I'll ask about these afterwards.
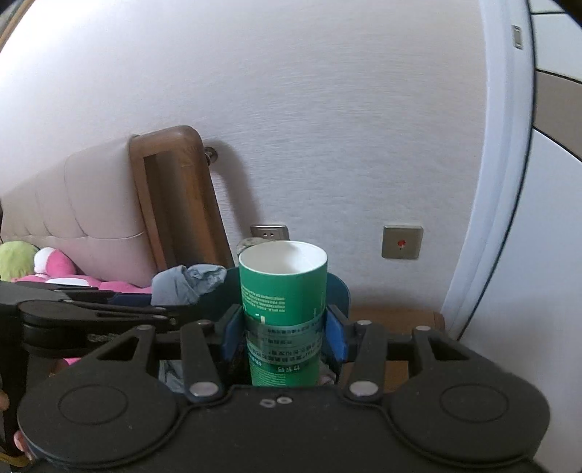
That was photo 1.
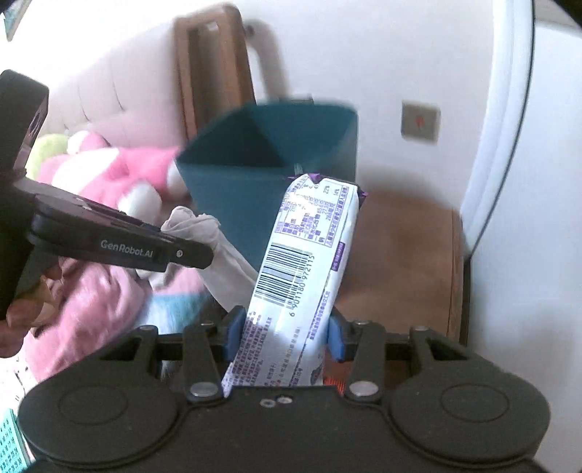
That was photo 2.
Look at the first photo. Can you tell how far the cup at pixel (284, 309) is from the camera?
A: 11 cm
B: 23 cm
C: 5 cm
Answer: A
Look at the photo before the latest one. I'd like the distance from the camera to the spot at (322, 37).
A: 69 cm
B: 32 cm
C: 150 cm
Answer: B
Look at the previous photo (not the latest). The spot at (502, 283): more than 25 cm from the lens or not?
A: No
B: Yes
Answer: B
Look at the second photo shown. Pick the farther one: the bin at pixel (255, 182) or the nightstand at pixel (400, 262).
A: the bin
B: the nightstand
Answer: B
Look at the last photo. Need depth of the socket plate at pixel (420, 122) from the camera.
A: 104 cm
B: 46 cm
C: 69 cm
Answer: B
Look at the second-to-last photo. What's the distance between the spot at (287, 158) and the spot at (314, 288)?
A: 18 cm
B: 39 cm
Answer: B
